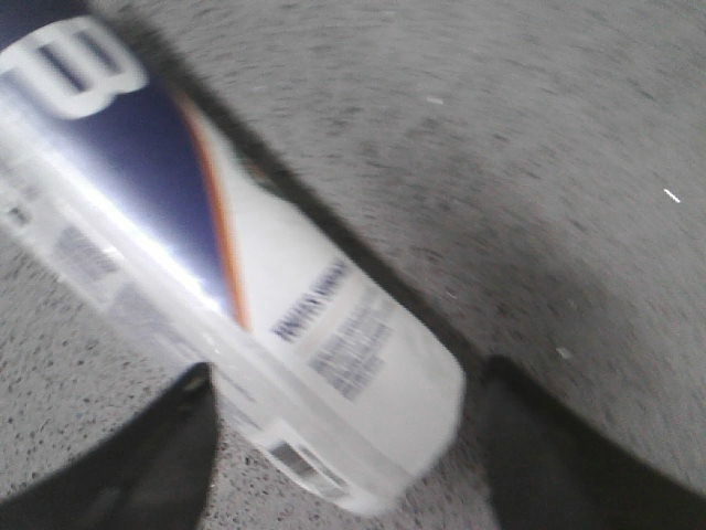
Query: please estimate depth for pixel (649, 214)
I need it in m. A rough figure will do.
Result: 0.26
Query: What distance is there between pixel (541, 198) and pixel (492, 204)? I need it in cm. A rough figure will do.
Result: 2
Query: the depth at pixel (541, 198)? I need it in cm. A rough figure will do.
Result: 25
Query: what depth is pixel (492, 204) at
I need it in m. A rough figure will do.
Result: 0.25
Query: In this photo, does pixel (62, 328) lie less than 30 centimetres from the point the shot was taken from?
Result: Yes.
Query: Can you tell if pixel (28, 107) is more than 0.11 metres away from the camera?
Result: Yes.
